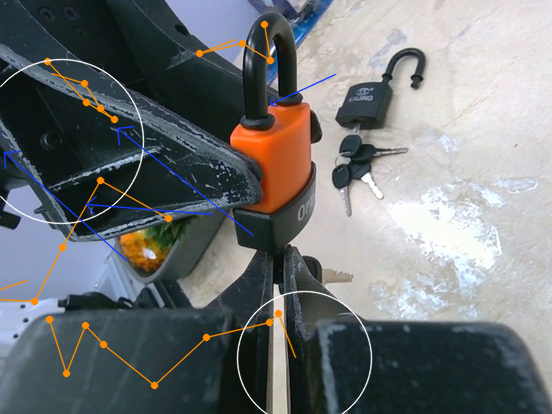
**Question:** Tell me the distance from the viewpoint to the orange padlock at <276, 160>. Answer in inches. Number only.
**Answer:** 4.1

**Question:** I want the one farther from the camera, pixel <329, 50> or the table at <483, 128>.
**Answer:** pixel <329, 50>

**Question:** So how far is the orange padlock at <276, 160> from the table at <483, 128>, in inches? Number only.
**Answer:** 11.3

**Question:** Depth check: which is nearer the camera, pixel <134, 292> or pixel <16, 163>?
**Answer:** pixel <16, 163>

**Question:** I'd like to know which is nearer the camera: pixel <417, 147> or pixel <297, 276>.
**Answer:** pixel <297, 276>

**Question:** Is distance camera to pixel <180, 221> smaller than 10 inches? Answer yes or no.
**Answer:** no

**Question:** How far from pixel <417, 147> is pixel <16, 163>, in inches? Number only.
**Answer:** 13.1

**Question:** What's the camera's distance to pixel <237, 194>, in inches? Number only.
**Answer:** 4.1

